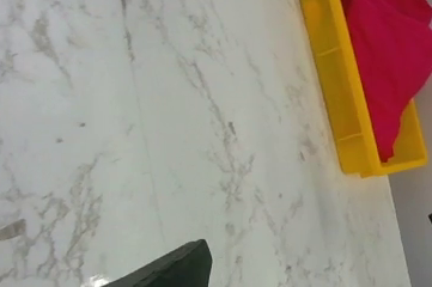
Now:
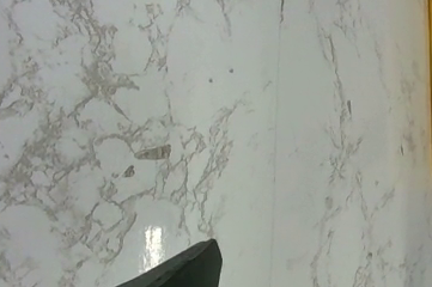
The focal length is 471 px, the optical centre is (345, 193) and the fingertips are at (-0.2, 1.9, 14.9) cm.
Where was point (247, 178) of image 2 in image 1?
[127, 230]
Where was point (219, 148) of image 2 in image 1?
[86, 208]
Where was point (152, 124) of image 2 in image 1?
out of view
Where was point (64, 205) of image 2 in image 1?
out of view
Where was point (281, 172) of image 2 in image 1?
[167, 213]
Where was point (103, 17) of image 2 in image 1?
out of view
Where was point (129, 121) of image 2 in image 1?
out of view
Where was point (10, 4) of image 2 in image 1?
out of view
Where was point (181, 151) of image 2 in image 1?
[39, 222]
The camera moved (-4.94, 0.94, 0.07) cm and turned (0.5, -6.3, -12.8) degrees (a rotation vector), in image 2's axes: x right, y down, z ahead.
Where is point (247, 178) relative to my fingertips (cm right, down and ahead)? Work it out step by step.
In image 1: (127, 230)
Lens distortion: small
Without the rotation = (127, 230) rotated by (-0.5, 6.3, 12.8) degrees = (184, 191)
Parallax in x = 184 - 247 = -63 px
Pixels from centre = 184 - 345 = -161 px
Depth = (focal length × move right - pixels from centre × move ahead) / parallax = (471 × (-4.94) - (-161) × 0.07) / (-63) = (-2326.74 - (-11.27)) / (-63) = -2315.47 / (-63) = 36.8 cm
Right of the camera = (x - centre x) × depth / focal length = (247 - 345) × 36.8 / 471 = -7.7 cm
Down from the camera = (y - centre y) × depth / focal length = (178 - 193) × 36.8 / 471 = -1.2 cm
Offset = (right, down, depth) - fingertips = (-7.7, -1.2, 36.8) - (-0.2, 1.9, 14.9) = (-7.5, -3.1, 21.9) cm
Between the fingers? no
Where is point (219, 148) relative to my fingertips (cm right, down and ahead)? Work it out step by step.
In image 1: (86, 208)
Lens distortion: small
Without the rotation = (86, 208) rotated by (-0.5, 6.3, 12.8) degrees = (152, 162)
Parallax in x = 152 - 219 = -67 px
Pixels from centre = 152 - 345 = -193 px
Depth = (focal length × move right - pixels from centre × move ahead) / parallax = (471 × (-4.94) - (-193) × 0.07) / (-67) = (-2326.74 - (-13.51)) / (-67) = -2313.23 / (-67) = 34.5 cm
Right of the camera = (x - centre x) × depth / focal length = (219 - 345) × 34.5 / 471 = -9.2 cm
Down from the camera = (y - centre y) × depth / focal length = (148 - 193) × 34.5 / 471 = -3.3 cm
Offset = (right, down, depth) - fingertips = (-9.2, -3.3, 34.5) - (-0.2, 1.9, 14.9) = (-9.0, -5.2, 19.6) cm
Between the fingers? no
